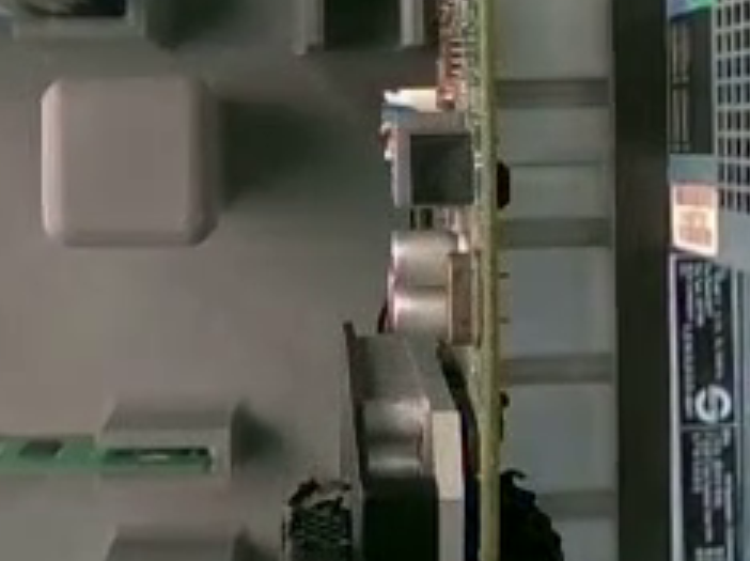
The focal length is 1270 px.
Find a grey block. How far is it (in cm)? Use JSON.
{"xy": [126, 145], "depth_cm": 22.0}
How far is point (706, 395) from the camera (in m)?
0.353
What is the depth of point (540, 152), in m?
0.368
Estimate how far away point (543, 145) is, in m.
0.368
